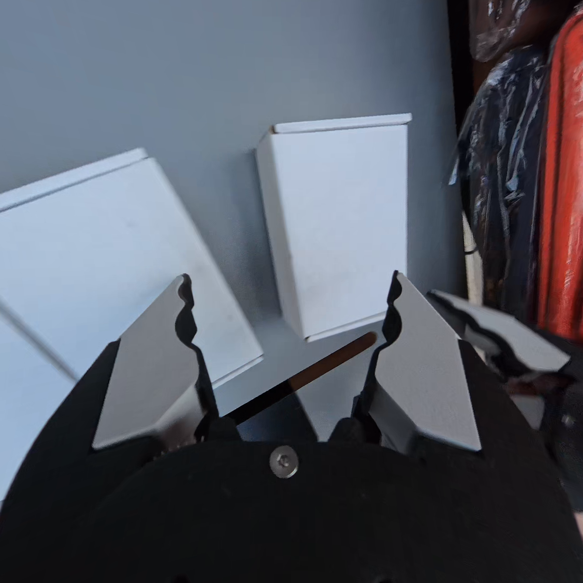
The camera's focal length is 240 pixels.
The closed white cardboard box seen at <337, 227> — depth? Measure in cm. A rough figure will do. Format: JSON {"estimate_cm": 18}
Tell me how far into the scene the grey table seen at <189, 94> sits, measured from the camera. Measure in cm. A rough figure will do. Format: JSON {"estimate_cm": 17}
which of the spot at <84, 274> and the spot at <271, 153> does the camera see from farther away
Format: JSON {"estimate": "spot at <271, 153>"}
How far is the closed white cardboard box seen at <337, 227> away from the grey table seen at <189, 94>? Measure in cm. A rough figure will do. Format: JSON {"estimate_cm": 14}
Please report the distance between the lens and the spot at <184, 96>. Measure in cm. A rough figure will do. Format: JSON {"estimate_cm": 17}
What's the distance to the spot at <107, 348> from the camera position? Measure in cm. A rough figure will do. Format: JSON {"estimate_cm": 8}
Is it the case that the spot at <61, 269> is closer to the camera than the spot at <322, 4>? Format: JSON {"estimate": true}
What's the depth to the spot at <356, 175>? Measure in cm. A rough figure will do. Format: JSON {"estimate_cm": 18}
